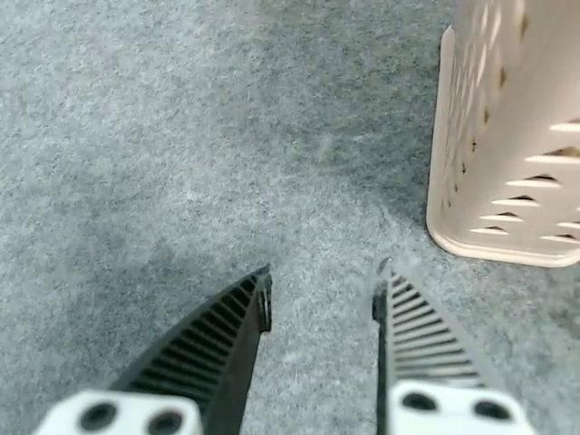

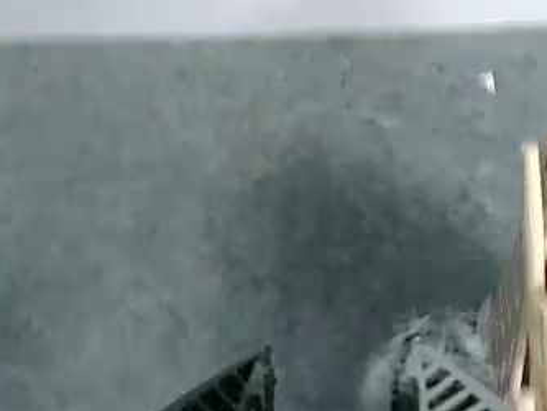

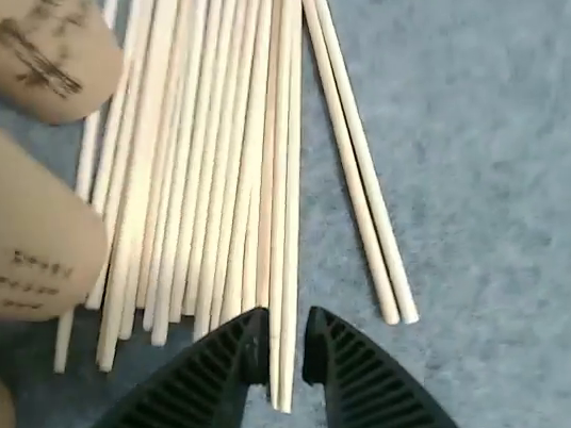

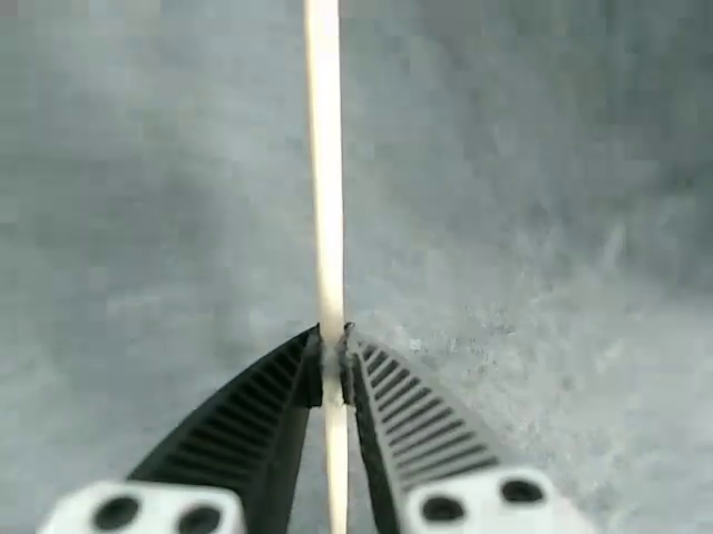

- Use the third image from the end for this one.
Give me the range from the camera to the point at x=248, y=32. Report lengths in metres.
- 0.500 metres
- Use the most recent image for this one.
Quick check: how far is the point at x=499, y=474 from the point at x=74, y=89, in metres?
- 0.183 metres
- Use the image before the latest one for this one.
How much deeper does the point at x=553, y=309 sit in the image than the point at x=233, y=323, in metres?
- 0.069 metres
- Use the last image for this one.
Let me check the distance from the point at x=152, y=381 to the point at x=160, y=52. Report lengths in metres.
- 0.130 metres
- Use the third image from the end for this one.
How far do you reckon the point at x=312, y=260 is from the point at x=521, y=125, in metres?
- 0.152 metres
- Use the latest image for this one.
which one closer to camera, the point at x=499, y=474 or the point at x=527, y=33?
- the point at x=499, y=474
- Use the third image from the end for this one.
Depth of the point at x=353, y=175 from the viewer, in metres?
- 0.437 metres
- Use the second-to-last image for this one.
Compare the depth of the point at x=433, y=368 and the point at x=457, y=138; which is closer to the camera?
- the point at x=433, y=368
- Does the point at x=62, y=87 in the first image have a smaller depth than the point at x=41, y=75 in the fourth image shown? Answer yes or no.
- no
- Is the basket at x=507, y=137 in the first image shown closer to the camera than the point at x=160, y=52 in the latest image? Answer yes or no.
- yes
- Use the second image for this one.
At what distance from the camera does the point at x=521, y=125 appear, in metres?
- 0.444 metres
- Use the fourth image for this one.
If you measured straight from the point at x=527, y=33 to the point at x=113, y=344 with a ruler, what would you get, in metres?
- 0.193 metres
